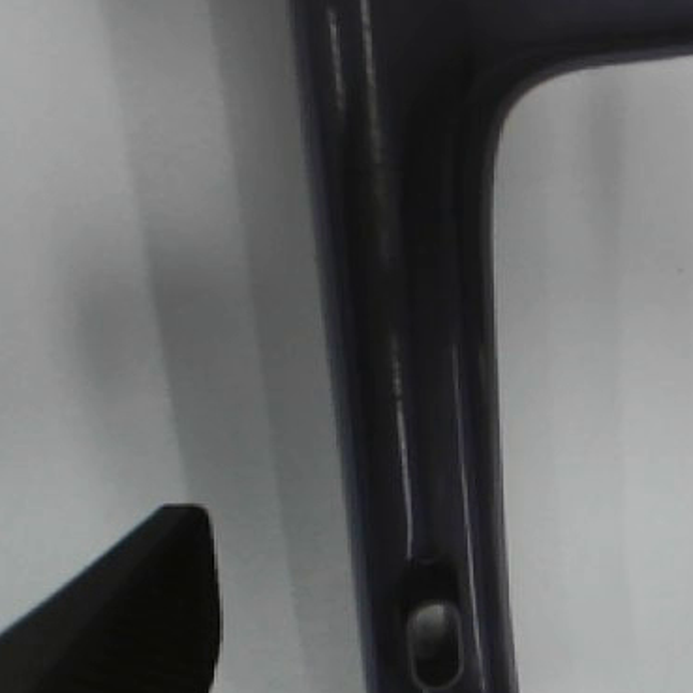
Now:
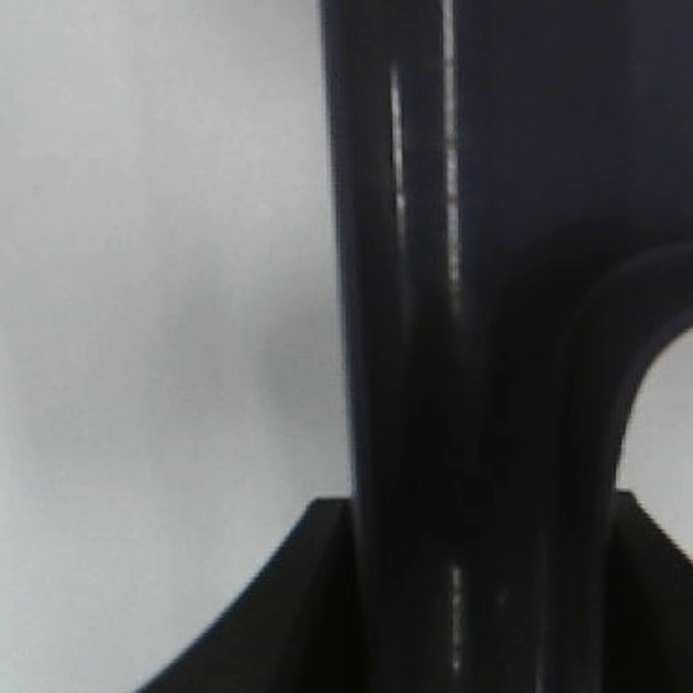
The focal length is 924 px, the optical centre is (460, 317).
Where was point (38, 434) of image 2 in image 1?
out of view
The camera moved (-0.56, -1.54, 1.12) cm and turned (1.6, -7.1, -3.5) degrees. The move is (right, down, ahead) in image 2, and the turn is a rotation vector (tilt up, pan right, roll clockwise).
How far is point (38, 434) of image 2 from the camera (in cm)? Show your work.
In image 1: out of view, so can't triangulate
Estimated depth: about 17.2 cm
